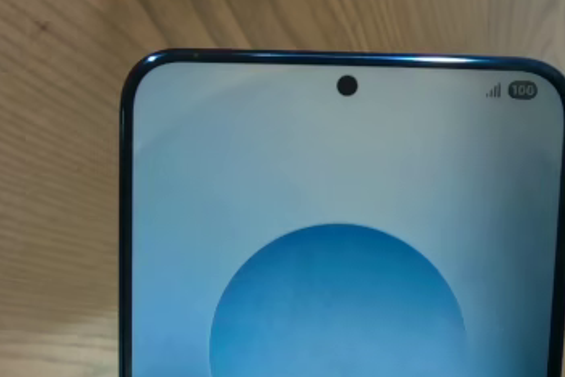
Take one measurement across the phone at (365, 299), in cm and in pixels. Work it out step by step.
Actual size ≈ 7.7 cm
Opposite edges: (121, 299), (564, 299)
Size in pixels = 564 - 121 = 443 px
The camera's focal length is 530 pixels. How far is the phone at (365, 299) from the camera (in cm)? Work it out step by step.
Distance from the camera = focal length * actual size / size in pixels = 530 * 7.7 / 443 = 9.2 cm
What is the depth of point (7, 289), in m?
0.237
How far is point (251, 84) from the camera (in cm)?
8.7
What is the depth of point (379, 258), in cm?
8.9
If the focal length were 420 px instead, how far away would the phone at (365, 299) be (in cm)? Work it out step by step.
Distance from the camera = focal length * actual size / size in pixels = 420 * 7.7 / 443 = 7.3 cm
